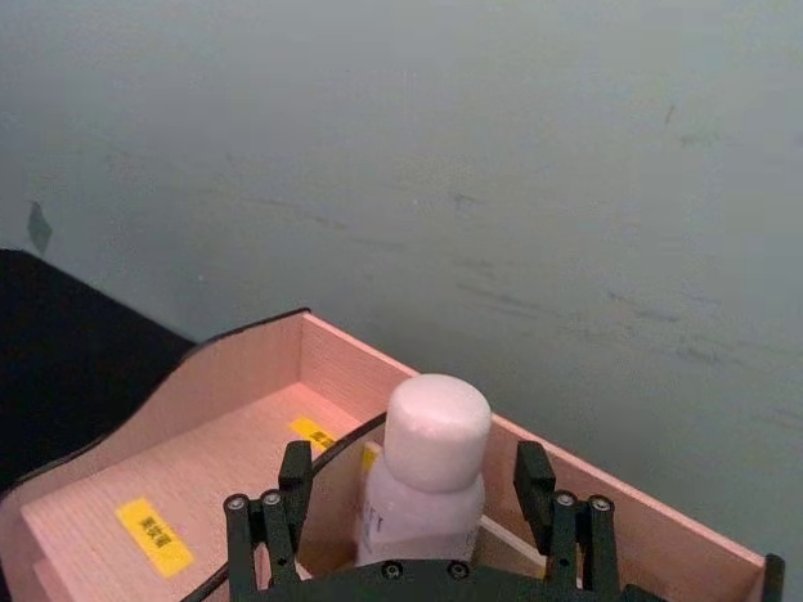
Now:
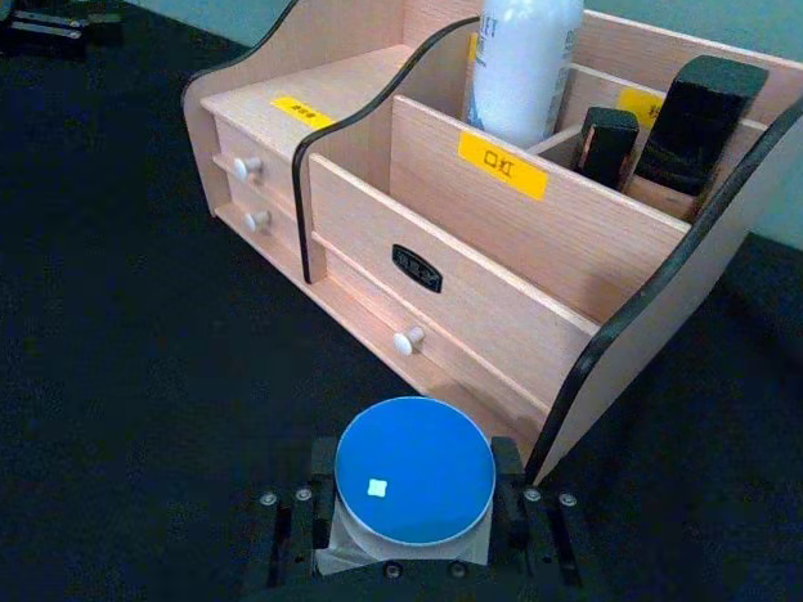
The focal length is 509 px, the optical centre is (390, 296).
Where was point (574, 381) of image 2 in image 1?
out of view
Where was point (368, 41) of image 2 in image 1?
[259, 389]
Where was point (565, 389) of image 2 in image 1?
out of view
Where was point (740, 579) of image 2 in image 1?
out of view
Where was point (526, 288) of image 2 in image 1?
out of view
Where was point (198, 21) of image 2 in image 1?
[101, 284]
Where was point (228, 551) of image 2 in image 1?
out of view
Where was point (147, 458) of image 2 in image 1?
out of view
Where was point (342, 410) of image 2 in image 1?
out of view
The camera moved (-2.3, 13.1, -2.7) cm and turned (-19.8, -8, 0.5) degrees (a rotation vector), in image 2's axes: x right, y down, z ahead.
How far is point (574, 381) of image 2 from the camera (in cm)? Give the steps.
Match in image 1: out of view, so can't triangulate
Depth ≈ 16.1 cm
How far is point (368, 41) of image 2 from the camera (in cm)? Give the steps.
Match in image 1: (259, 389)
Lens distortion: small
Without the rotation = (259, 389) rotated by (19.8, 8, -0.5) degrees = (334, 212)
Disparity in y = 212 - 41 = 171 px
Pixels from centre = 212 - 296 = -84 px
Depth = (focal length × move down - pixels from centre × move ahead) / disparity = (509 × 13.1 - (-84) × (-2.7)) / 171 = (6667.9 - 226.8) / 171 = 6441.1 / 171 = 37.7 cm
